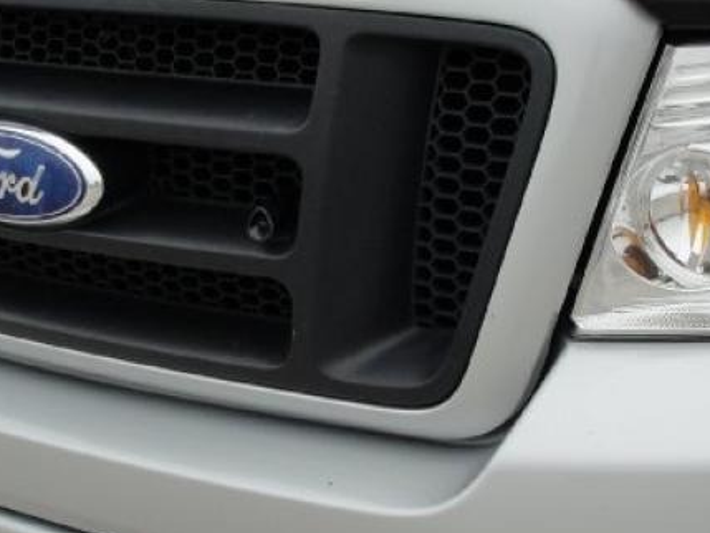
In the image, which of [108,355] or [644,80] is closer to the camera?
[644,80]

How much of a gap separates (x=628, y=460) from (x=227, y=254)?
44 centimetres

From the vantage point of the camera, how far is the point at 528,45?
1.37m

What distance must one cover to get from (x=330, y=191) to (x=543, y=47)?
24cm

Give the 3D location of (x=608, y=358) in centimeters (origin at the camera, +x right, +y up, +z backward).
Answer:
(21, -8, -141)

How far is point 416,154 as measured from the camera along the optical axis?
4.86 ft

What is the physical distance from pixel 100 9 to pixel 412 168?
0.35 meters

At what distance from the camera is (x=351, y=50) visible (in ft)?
4.73

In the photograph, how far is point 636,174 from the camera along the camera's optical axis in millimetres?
1415

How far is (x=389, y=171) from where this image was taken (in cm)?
147

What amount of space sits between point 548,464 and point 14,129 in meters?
0.64

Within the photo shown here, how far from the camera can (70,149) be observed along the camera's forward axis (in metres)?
1.63

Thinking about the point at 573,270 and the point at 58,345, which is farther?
the point at 58,345

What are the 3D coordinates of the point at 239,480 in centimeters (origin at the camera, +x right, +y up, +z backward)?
(-11, -20, -153)

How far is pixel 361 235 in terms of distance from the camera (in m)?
1.49

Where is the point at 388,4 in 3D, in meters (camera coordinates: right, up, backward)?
(0.03, 0.22, -1.42)

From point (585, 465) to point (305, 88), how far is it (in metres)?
0.44

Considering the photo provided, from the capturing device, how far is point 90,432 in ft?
5.43

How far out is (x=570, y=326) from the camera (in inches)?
56.5

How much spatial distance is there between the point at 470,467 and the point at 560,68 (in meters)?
0.35
